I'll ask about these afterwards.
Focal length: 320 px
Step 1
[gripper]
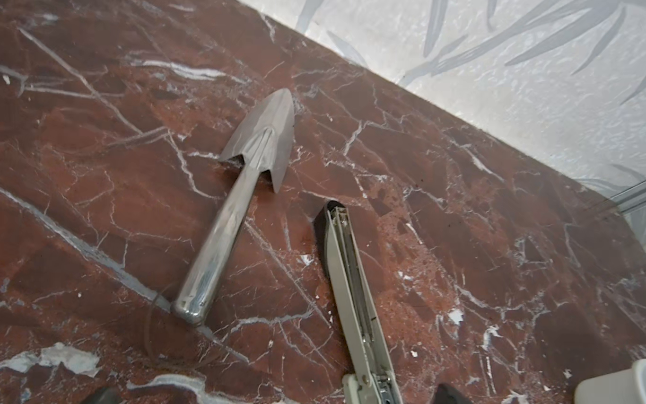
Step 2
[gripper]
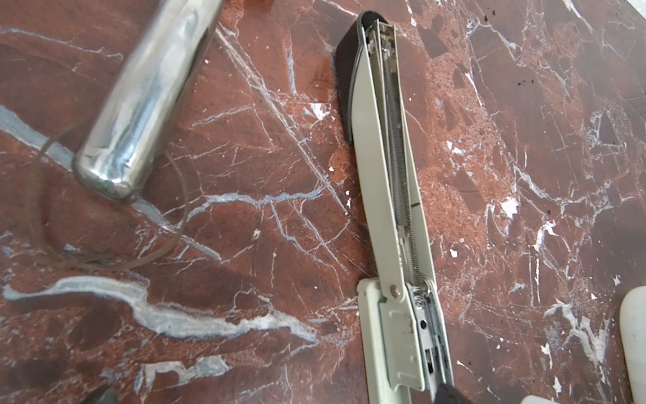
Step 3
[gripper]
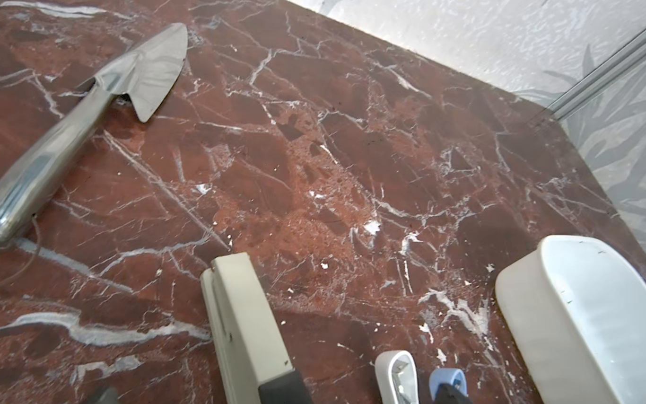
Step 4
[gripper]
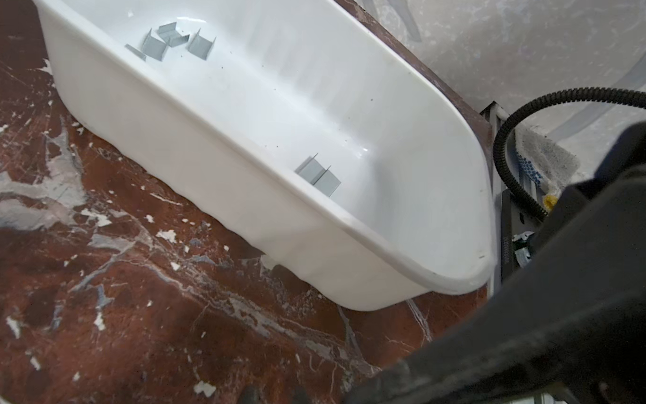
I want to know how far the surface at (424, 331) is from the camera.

21.0 cm

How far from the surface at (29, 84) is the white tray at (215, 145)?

11.8 cm

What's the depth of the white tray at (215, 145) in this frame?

11.5 cm

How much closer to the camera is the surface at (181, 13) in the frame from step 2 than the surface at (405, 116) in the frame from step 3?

36.6 cm

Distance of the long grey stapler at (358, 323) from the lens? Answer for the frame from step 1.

24.5 cm

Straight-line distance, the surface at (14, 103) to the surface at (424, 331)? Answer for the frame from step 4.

25.5 cm

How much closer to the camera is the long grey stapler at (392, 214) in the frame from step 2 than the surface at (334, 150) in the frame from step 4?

9.1 cm

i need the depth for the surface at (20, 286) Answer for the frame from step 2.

9.6 cm

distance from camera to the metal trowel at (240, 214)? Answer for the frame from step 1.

23.9 cm

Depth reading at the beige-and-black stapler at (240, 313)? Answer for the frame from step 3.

18.1 cm

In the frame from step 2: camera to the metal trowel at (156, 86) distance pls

11.1 cm

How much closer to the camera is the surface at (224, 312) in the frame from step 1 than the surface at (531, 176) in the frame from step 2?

7.4 cm

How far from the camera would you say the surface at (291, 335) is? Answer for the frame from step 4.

15.6 cm

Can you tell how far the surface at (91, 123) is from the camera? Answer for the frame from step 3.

21.7 cm

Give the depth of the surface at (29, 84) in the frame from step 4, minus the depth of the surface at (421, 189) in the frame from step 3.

-26.7 cm

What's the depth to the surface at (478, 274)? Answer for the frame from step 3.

37.8 cm

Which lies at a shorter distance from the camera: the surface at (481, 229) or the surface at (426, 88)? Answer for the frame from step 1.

the surface at (481, 229)

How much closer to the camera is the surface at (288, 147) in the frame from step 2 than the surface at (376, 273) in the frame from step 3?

13.7 cm

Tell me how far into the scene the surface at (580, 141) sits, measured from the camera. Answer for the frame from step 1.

72.6 cm

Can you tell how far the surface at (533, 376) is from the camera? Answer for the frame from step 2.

23.8 cm

